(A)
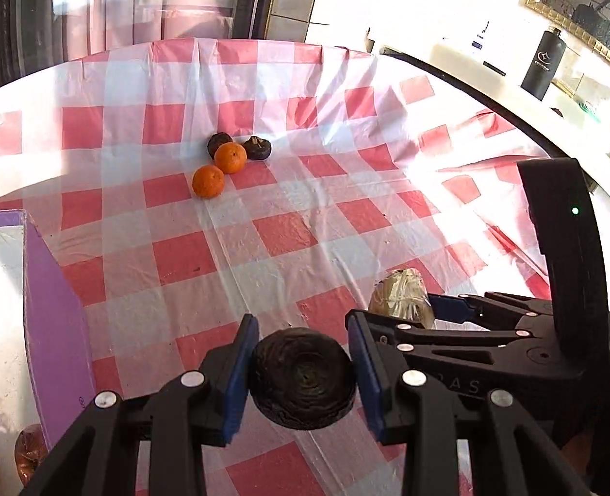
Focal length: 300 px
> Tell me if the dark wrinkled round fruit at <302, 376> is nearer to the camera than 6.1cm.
no
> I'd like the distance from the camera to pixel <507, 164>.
roughly 35.7cm
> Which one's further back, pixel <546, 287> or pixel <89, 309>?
pixel <546, 287>
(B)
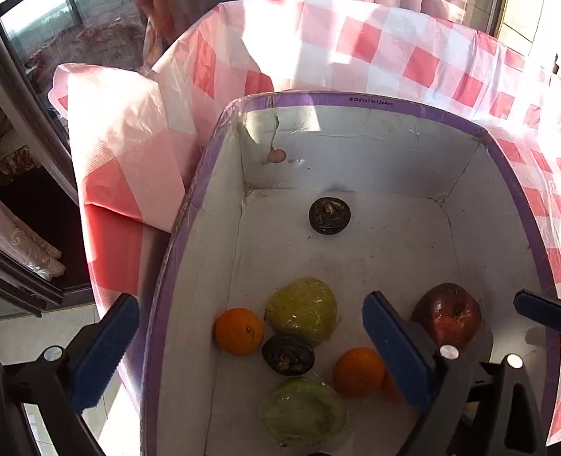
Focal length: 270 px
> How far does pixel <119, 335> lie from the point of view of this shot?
roughly 8.0cm
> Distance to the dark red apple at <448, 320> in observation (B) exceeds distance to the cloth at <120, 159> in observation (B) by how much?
roughly 7.3cm
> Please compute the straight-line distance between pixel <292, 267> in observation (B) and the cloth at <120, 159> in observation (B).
roughly 18.1cm
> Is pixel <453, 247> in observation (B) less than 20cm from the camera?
no
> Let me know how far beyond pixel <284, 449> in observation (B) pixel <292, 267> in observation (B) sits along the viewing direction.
roughly 8.1cm
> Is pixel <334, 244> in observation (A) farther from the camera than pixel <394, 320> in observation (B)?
yes
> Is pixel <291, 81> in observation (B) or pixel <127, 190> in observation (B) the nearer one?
pixel <127, 190> in observation (B)
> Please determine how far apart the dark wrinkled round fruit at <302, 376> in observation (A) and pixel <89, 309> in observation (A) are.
roughly 22.5cm
